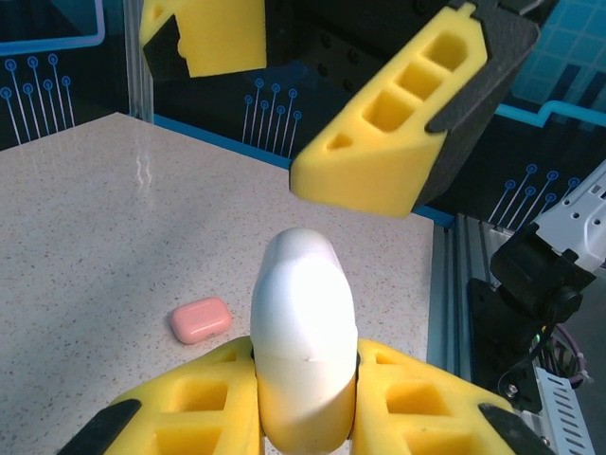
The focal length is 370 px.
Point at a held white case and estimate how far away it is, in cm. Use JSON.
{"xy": [303, 322], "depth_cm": 6.6}
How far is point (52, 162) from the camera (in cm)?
59.1
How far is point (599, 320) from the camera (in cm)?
54.6
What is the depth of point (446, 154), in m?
0.10
